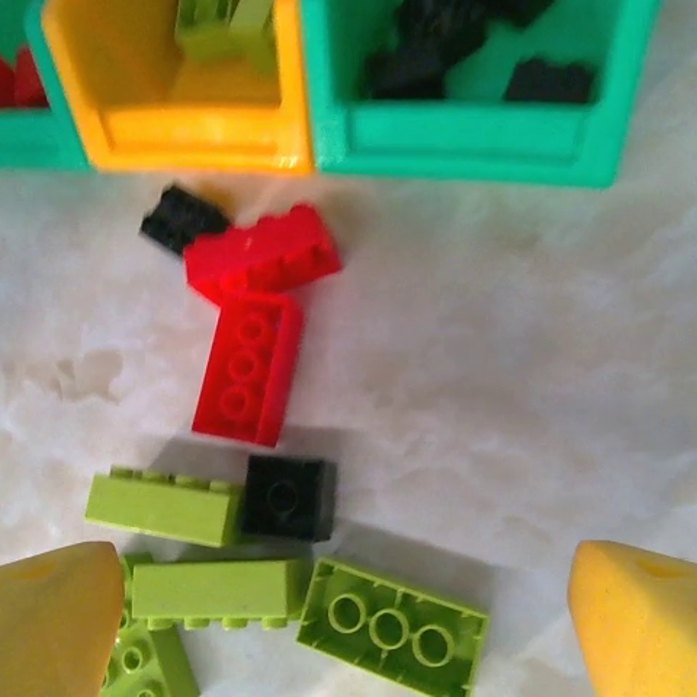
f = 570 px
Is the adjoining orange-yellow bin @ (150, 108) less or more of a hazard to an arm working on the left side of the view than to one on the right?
more
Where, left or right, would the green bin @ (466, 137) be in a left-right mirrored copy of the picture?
left
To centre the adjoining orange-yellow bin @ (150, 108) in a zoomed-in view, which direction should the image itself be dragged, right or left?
right
